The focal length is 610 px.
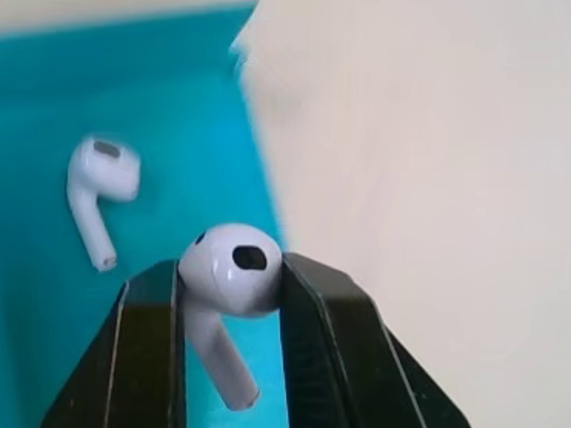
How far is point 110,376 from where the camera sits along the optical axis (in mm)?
64

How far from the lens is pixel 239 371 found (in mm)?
108

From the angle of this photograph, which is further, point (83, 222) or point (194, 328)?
point (83, 222)

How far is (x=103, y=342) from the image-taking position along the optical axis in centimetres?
6.8

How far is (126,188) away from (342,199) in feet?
0.21

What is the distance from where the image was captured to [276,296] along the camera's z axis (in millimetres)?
95

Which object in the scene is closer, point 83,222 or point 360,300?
point 360,300

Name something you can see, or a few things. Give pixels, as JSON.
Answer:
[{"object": "teal-and-red plastic tray", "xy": [5, 308]}]

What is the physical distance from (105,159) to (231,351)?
0.220 feet

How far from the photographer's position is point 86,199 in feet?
0.49

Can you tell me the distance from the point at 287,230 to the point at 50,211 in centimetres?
6.7

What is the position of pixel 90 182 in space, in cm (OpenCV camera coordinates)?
(-4.9, -0.8, 14.8)

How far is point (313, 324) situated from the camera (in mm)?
78

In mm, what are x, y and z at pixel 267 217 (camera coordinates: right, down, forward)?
(-5, 1, 171)

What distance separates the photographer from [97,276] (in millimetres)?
155

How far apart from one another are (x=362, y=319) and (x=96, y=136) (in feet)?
0.37

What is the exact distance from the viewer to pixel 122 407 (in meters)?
0.06
